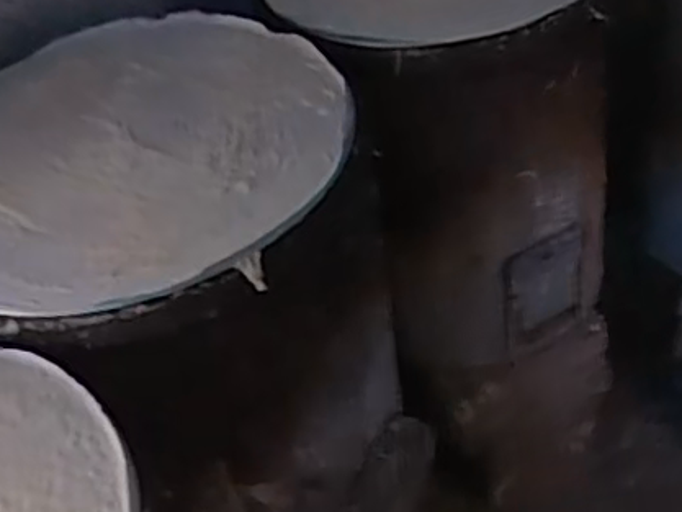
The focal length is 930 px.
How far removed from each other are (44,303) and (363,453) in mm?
381

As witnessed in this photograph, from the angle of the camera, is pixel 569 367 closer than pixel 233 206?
No

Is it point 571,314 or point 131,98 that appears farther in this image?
point 571,314

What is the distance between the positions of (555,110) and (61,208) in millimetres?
517

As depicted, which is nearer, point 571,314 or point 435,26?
point 435,26

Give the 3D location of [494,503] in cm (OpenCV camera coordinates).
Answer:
(23.9, 38.4, 142.9)

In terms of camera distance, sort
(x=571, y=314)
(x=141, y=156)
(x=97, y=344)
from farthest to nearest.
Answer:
(x=571, y=314) > (x=141, y=156) > (x=97, y=344)

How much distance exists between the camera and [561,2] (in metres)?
0.909

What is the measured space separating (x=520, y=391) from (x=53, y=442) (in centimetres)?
77.2

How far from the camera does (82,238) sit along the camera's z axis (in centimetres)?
71.6

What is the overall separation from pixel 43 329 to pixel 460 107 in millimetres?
456

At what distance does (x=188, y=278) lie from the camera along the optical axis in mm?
667

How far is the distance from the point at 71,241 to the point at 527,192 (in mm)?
528

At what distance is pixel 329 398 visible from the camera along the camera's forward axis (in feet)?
2.788

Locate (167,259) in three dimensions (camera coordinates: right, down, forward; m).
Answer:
(-0.123, 0.002, 0.683)

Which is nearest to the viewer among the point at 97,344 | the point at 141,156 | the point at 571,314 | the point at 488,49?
the point at 97,344

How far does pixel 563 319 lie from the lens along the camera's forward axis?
120.6cm

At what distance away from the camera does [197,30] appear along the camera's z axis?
910 mm

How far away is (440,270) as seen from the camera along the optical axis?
106.7cm

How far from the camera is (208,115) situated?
786 millimetres

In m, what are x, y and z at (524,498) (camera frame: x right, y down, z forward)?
(0.287, 0.379, 1.434)

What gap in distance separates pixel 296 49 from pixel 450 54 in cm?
14.5

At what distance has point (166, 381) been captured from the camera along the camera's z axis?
2.375ft
